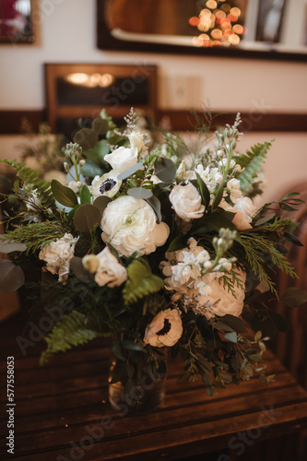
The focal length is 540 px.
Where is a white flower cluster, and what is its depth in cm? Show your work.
Position in the image: (201, 280)
Opposite edges: (166, 253), (241, 312)
Size in pixels = sqrt((241 - 166)**2 + (312 - 253)**2) = 95 px
Actual size ~ 14.4 cm
Distance = focal length * actual size / size in pixels = 540 * 14.4 / 95 = 81.9 cm
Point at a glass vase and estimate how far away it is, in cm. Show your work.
Position in the image: (137, 390)
Opposite edges: (109, 397), (164, 384)
Size in pixels = sqrt((164 - 109)**2 + (397 - 384)**2) = 57 px
Actual size ~ 10.2 cm
Distance = focal length * actual size / size in pixels = 540 * 10.2 / 57 = 96.6 cm
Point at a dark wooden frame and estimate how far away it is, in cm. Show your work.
Position in the image: (96, 109)
Opposite edges: (45, 94), (156, 86)
Size in pixels = sqrt((156 - 45)**2 + (94 - 86)**2) = 111 px
Actual size ~ 36.6 cm
Distance = focal length * actual size / size in pixels = 540 * 36.6 / 111 = 178.1 cm
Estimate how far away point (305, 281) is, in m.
1.30
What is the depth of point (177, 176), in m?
0.83
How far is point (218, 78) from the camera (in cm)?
195.8
